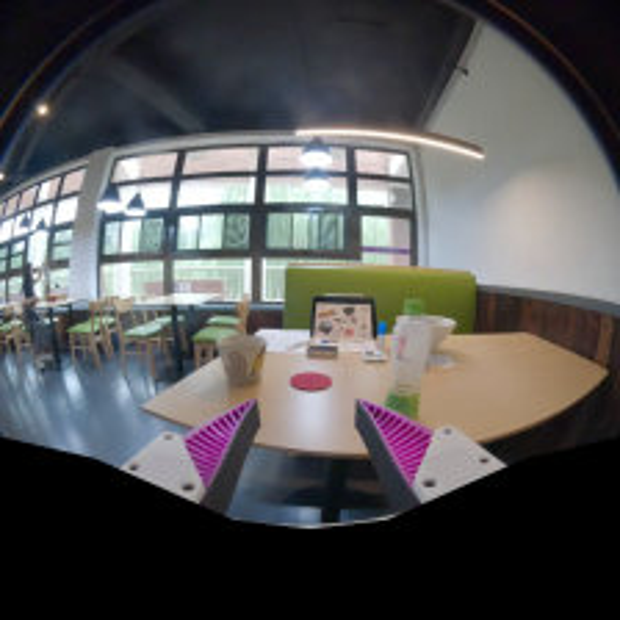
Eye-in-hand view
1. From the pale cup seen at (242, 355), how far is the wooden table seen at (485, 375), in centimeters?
56.2 cm.
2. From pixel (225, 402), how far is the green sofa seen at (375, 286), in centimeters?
120.4 cm.
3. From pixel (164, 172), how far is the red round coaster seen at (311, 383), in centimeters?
397.4 cm.
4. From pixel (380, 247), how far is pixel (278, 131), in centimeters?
227.2 cm.
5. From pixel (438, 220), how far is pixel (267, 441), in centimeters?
301.8 cm.
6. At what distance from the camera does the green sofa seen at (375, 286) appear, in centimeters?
142.0 cm.
